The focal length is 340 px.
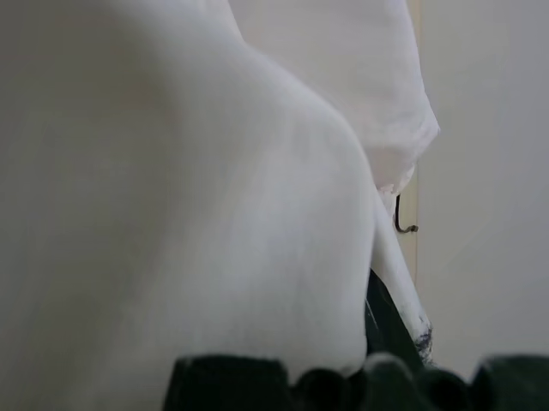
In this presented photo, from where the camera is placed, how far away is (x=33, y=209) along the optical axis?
3.29 inches

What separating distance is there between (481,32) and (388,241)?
560 mm

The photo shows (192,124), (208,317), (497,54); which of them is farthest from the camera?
(497,54)

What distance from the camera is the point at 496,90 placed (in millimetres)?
499

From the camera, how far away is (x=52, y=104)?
0.092 metres

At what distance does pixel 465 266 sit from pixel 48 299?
61.3 cm

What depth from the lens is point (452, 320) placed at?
58.2cm

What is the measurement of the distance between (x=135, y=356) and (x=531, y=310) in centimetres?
63.8

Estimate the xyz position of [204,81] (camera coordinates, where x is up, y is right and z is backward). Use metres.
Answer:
(0.037, -0.020, -0.104)

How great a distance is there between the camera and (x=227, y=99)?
10.5cm

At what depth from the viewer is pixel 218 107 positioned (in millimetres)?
103

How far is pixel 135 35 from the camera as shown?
10.1cm

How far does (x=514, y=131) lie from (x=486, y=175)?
0.071 metres

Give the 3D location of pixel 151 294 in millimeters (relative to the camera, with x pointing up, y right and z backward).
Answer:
(-19, -26, -72)

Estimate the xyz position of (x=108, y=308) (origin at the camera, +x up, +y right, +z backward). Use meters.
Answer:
(-0.022, -0.035, -0.072)

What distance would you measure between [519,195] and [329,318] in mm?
561

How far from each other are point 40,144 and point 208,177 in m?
0.046

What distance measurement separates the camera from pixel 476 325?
0.564 m

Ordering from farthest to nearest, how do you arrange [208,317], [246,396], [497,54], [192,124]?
[497,54] → [192,124] → [208,317] → [246,396]

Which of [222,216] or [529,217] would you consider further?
[529,217]

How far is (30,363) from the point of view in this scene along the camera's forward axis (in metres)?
0.069

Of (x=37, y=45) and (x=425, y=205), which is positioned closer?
(x=37, y=45)

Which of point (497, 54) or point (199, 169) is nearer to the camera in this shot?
point (199, 169)
